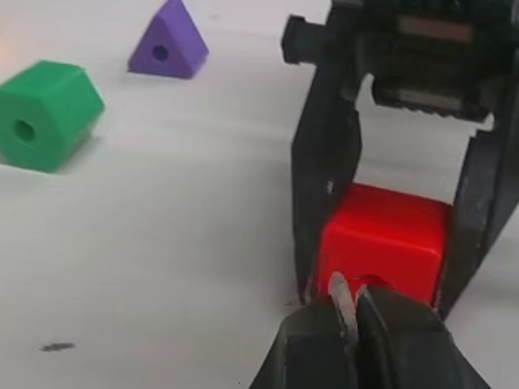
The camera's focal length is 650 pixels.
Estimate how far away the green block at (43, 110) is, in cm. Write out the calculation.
Physical span ≈ 4.0 cm
Edge pixels: (1, 153), (83, 71)
Apparent span = √((83 − 1)² + (153 − 71)²) = 116 px
Depth = focal length × physical span / apparent span = 650 × 4.0 / 116 = 22.4 cm
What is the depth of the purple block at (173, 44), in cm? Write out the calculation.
Physical span ≈ 2.9 cm
Edge pixels: (147, 30), (203, 61)
Apparent span = √((203 − 147)² + (61 − 30)²) = 64 px
Depth = focal length × physical span / apparent span = 650 × 2.9 / 64 = 29.5 cm
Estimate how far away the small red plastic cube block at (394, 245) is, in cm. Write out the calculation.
Physical span ≈ 3.0 cm
Edge pixels: (321, 235), (443, 253)
Apparent span = √((443 − 321)² + (253 − 235)²) = 123 px
Depth = focal length × physical span / apparent span = 650 × 3.0 / 123 = 15.9 cm
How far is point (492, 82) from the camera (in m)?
0.18
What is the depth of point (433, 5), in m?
0.16
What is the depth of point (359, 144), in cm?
19.1
